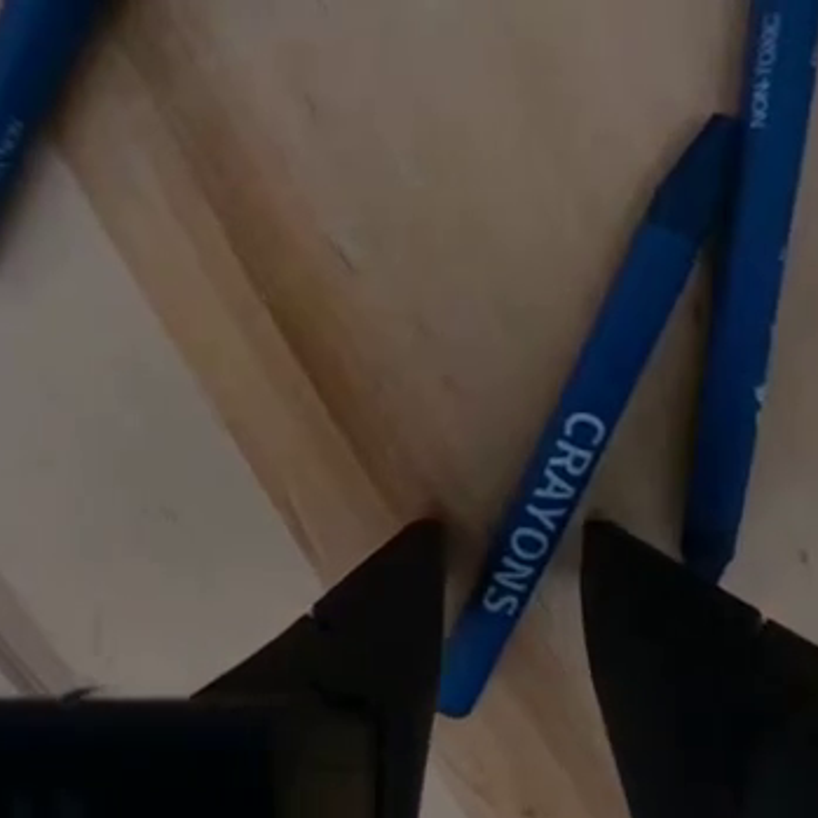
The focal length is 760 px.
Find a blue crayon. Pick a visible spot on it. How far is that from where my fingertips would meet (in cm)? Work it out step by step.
Where the fingertips would meet: at (525, 561), depth ~ 11.0 cm
Blue crayon: at (603, 378), depth ~ 9.4 cm
Ahead = object depth - fingertip depth = 9.4 - 11.0 = -1.6 cm
Right of the fingertips ~ 0.8 cm
Down from the fingertips ~ -2.5 cm
Distance = sqrt(ahead**2 + right**2 + down**2) = sqrt((-1.6)**2 + 0.8**2 + (-2.5)**2) = 3.1 cm
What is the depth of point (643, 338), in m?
0.093
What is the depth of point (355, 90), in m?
0.089
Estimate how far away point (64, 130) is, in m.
0.090
